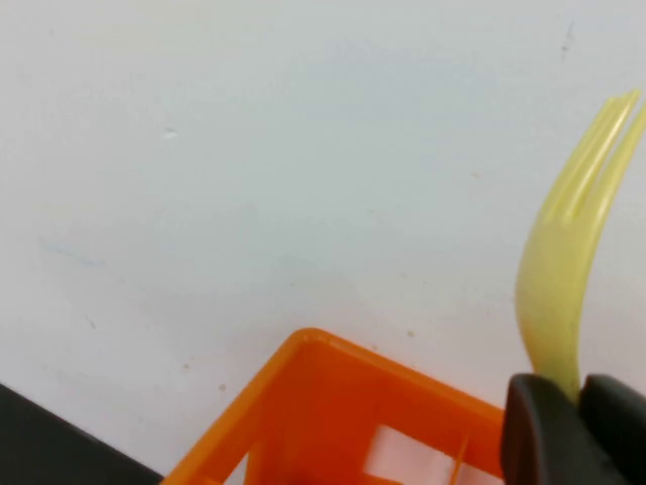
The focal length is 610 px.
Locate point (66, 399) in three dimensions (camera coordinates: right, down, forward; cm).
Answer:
(-12.6, 7.1, 30.6)

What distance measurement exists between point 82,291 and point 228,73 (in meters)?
0.127

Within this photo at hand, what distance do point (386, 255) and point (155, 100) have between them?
94 millimetres

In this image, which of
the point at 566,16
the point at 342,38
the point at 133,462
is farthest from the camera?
the point at 133,462

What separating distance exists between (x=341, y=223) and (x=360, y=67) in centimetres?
4.9

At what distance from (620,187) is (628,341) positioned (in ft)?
0.153

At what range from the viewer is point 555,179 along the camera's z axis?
165 mm

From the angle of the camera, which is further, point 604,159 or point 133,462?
point 133,462

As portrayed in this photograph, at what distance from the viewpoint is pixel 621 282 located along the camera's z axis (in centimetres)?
17.0

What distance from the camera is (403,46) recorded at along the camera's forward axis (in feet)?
0.550

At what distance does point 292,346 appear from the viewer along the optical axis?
0.713 feet

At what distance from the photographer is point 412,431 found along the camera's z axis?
21.4 cm

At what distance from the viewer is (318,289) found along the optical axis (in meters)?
0.212

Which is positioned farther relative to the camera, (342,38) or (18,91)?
(18,91)

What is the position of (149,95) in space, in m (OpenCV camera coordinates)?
(-0.058, -0.055, 0.210)

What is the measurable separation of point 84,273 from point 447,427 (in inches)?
6.32

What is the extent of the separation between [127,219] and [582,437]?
0.189 meters

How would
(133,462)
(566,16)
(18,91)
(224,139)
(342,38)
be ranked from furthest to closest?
(133,462)
(18,91)
(224,139)
(342,38)
(566,16)

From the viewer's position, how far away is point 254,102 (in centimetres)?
19.3

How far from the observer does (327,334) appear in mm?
217

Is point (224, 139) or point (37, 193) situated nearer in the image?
point (224, 139)

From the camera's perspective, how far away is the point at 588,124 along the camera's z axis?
0.514 feet

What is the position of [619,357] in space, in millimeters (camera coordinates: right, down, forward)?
(87, 29, 180)
